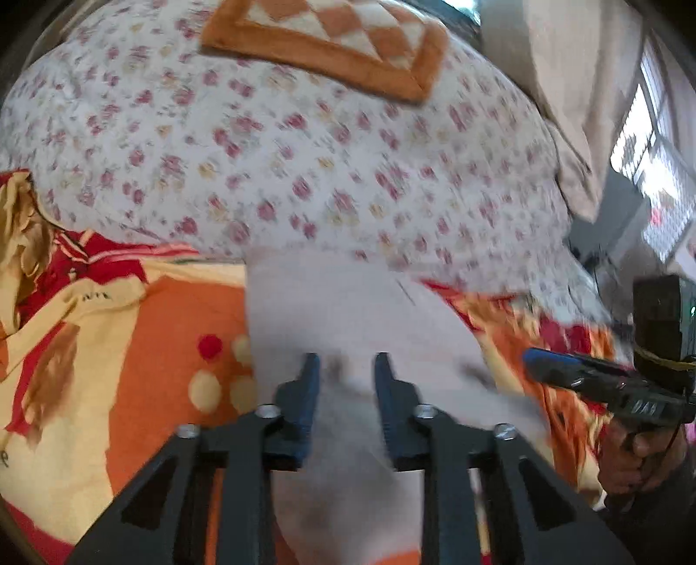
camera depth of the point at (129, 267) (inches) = 10
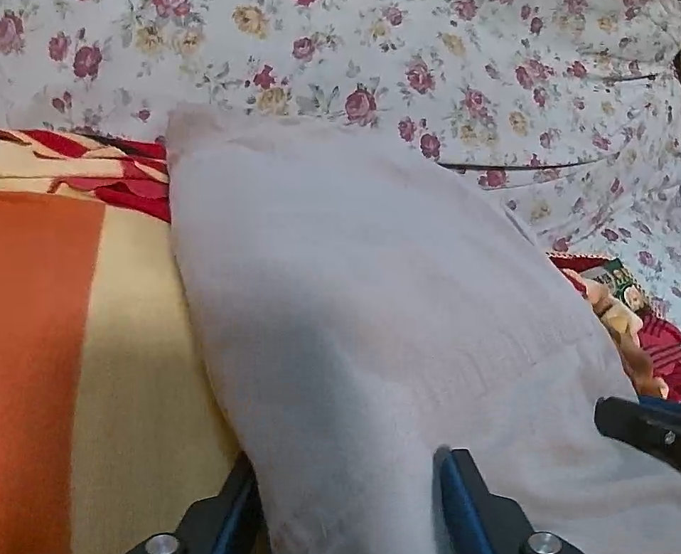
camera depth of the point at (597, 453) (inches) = 6
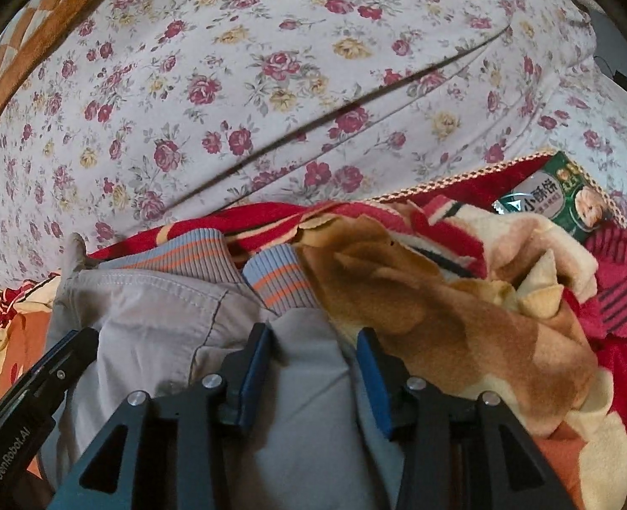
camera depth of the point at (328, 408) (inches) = 3
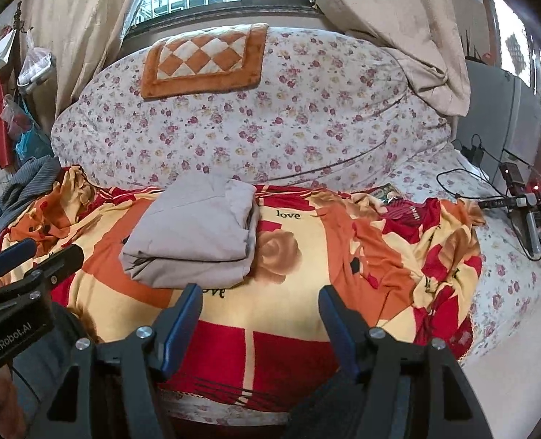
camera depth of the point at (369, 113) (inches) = 24
